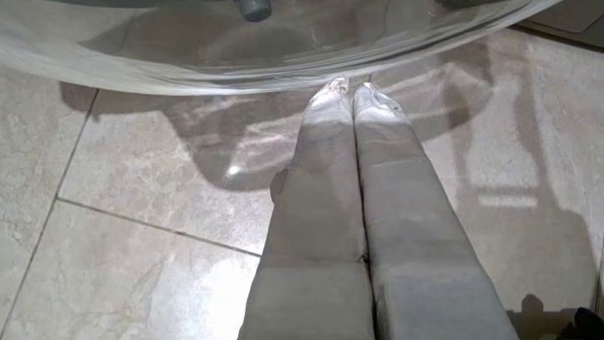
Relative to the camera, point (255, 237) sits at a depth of 0.68 meters.
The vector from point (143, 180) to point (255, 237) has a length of 0.16 meters.
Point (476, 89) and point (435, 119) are 0.07 meters apart.
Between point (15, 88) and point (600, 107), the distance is 0.78 meters.
